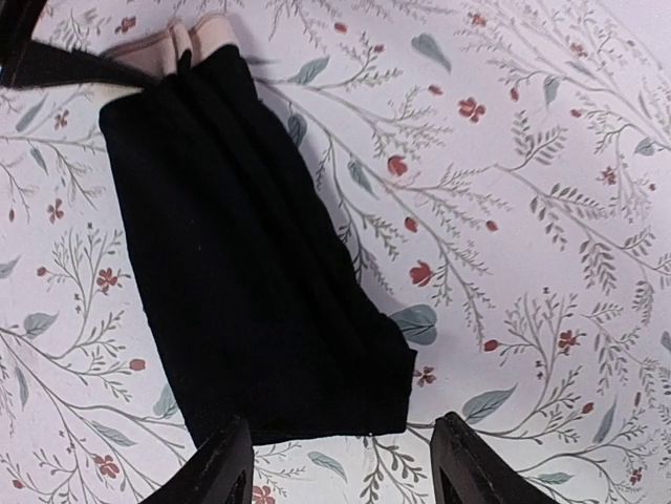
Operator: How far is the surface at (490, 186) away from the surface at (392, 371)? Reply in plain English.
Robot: The surface at (392, 371) lies at a distance from the surface at (490, 186) of about 108 mm.
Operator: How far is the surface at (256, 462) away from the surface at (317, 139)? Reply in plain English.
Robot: The surface at (317, 139) lies at a distance from the surface at (256, 462) of about 164 mm.
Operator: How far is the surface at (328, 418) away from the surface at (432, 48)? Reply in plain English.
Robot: The surface at (432, 48) lies at a distance from the surface at (328, 418) of about 213 mm.
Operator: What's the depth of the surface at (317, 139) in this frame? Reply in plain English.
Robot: From the viewpoint of this photo, the surface at (317, 139) is 176 mm away.
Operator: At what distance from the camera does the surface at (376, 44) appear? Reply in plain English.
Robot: The distance from the camera to the surface at (376, 44) is 188 mm.
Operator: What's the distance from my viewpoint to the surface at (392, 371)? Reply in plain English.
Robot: The distance from the camera to the surface at (392, 371) comes out to 155 mm.
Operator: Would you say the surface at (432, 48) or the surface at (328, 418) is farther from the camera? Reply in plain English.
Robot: Comparing the surface at (432, 48) with the surface at (328, 418), the object at greater depth is the surface at (432, 48).
